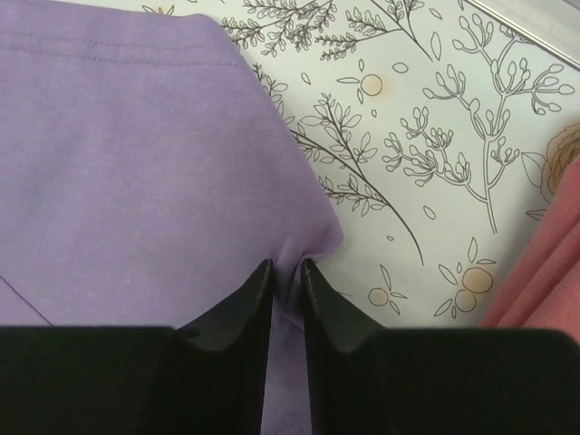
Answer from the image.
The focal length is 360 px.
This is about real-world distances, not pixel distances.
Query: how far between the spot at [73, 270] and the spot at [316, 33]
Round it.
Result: Looks like 14 cm.
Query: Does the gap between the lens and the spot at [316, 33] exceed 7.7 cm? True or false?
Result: true
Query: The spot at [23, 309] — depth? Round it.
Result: Roughly 16 cm from the viewpoint.
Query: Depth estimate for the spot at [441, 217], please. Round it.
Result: I'd say 15 cm.
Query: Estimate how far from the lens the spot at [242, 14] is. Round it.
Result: Maybe 15 cm.
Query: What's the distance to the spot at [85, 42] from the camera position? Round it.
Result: I'd estimate 15 cm.
